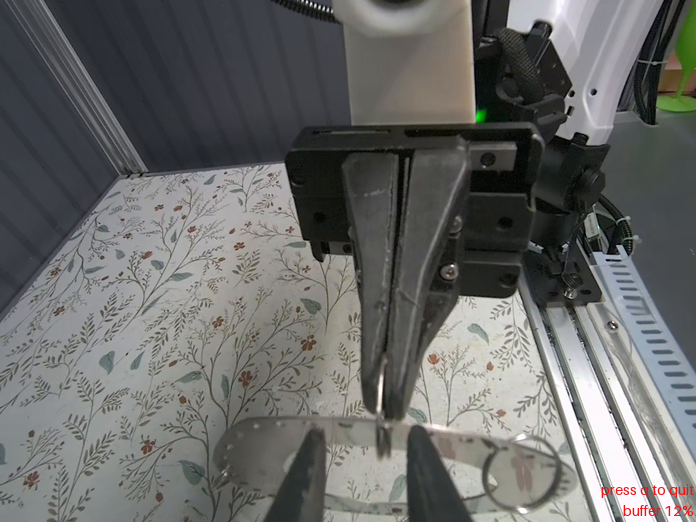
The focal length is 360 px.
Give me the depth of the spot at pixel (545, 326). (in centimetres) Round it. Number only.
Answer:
39
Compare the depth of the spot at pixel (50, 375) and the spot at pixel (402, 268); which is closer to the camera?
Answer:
spot at pixel (402, 268)
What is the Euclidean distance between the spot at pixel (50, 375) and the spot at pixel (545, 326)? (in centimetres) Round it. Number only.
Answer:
58
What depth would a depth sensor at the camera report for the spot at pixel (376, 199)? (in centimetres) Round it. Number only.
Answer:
12
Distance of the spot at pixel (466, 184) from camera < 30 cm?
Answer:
yes
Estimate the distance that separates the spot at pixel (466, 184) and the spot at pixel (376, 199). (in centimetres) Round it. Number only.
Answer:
3
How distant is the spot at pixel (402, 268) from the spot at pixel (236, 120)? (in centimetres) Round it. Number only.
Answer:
71
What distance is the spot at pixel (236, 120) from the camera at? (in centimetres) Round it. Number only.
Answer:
72
